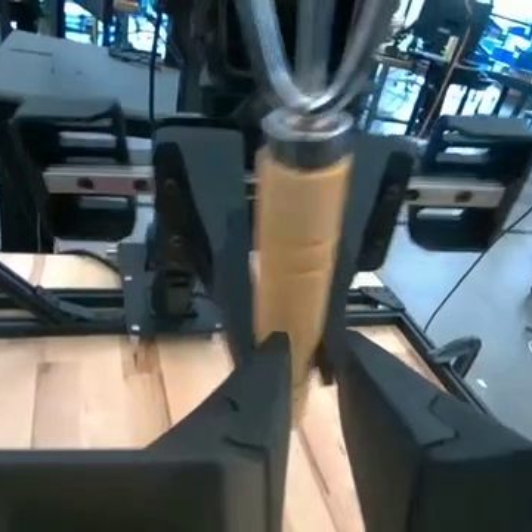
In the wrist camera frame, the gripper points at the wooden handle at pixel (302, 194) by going up.
